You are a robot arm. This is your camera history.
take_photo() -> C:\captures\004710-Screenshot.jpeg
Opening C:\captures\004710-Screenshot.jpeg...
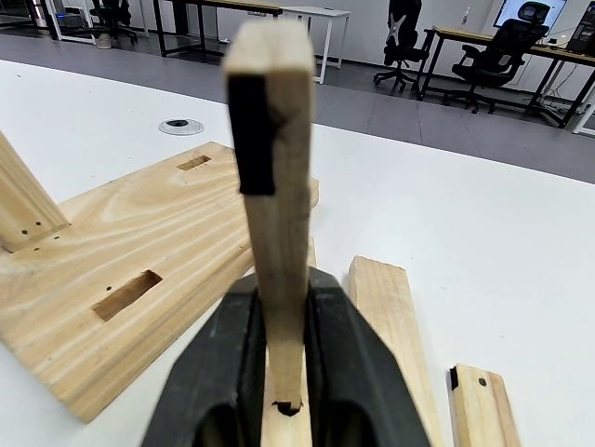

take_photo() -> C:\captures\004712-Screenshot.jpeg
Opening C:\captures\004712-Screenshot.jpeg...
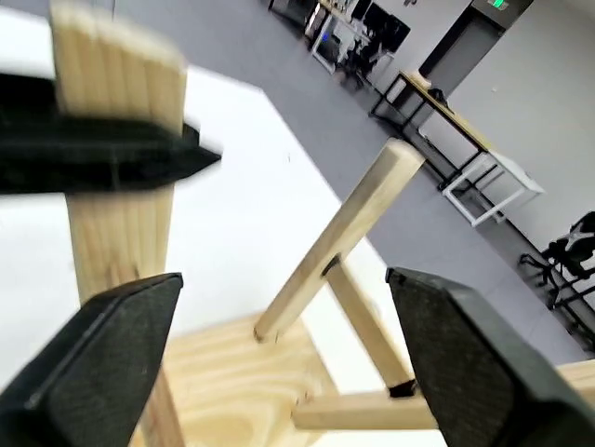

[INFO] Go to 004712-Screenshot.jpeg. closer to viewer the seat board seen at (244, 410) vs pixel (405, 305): pixel (405, 305)
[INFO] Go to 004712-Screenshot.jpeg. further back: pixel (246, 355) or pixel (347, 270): pixel (246, 355)
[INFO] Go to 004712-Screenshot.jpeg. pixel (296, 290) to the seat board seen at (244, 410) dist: 4.5 in
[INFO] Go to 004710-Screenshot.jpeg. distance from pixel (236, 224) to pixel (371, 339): 6.3 in
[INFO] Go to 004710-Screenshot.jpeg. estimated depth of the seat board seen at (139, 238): 7.4 in
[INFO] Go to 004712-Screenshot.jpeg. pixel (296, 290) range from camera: 9.9 in
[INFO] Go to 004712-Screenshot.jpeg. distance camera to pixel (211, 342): 10.9 in
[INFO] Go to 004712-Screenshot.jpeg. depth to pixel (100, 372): 2.3 in
